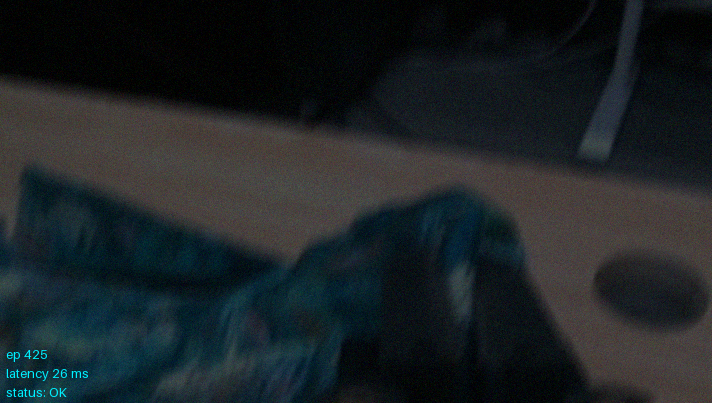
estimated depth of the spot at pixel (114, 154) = 0.431 m
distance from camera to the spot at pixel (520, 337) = 0.079 m
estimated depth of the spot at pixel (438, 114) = 1.675 m
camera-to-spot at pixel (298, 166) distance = 0.401 m
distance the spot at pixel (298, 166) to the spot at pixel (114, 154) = 0.123 m
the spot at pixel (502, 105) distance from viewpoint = 1.686 m
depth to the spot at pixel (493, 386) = 0.075 m
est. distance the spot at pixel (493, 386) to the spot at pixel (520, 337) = 0.008 m
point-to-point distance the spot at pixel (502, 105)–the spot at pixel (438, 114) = 0.166 m
